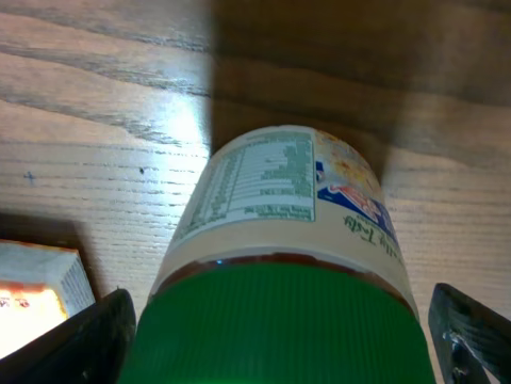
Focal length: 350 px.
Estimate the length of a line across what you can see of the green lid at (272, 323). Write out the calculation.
Physical span ~ 5.7 cm
Edges: (138, 323), (417, 323)
Span in the image = 417 - 138 = 279 px
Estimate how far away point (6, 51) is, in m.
0.11
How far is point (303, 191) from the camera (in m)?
0.08
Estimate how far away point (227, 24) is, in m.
0.10
